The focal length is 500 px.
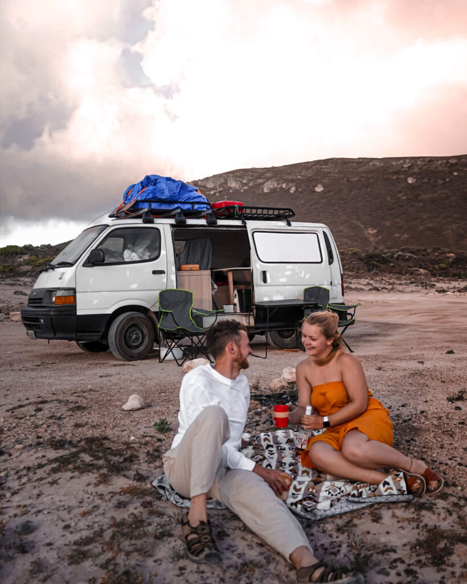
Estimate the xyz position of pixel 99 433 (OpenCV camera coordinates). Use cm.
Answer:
(-102, 108, 377)

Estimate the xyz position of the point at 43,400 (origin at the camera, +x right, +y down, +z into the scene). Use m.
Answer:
(-1.81, 1.03, 4.71)

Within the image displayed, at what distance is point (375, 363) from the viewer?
6488mm

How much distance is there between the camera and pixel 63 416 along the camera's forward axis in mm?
4195

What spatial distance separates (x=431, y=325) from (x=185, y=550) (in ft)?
31.4

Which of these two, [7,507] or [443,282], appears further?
[443,282]

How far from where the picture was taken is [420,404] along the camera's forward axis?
445cm

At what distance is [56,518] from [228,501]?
0.87m

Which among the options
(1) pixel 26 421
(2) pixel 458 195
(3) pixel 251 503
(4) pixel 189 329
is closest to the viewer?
(3) pixel 251 503

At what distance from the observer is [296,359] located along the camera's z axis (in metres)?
7.32

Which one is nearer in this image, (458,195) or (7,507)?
(7,507)

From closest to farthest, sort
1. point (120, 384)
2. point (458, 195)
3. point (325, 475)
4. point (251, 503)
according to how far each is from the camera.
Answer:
point (251, 503), point (325, 475), point (120, 384), point (458, 195)

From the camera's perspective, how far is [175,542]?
2297 mm

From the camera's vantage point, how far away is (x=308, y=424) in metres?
2.91

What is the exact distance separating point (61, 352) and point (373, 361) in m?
5.12

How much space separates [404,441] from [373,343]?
5305 mm

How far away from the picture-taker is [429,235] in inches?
1834

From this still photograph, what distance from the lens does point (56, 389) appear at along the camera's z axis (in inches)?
205

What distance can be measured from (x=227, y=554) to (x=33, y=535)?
3.03 feet

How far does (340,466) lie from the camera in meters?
2.77

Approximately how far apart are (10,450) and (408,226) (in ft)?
165

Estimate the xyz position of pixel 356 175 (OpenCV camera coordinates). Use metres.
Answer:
(15.52, -14.69, 62.75)

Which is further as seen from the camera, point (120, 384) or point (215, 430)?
point (120, 384)
